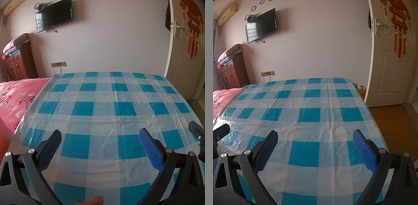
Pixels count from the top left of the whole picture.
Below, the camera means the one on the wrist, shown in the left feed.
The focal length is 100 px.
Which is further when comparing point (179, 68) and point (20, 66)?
point (20, 66)

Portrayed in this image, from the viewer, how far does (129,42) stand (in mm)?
1125

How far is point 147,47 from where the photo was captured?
43.75 inches

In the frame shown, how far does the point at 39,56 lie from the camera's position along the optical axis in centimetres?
142.5

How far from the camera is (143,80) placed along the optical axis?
0.387m

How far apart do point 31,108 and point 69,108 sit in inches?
5.29

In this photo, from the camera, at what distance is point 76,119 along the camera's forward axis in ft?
0.748

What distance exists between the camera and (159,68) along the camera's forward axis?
1276mm

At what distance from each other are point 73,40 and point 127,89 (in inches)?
53.16

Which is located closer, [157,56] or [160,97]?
[160,97]

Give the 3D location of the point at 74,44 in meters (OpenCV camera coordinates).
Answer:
(-0.423, -0.889, 1.245)

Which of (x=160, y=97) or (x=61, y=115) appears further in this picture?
(x=160, y=97)

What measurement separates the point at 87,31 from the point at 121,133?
141.7 cm

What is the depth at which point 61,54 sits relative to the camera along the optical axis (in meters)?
1.369

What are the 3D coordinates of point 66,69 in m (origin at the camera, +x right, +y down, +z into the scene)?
(-0.624, -0.587, 1.537)

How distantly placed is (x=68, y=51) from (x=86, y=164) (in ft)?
5.204

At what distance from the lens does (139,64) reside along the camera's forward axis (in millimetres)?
1304
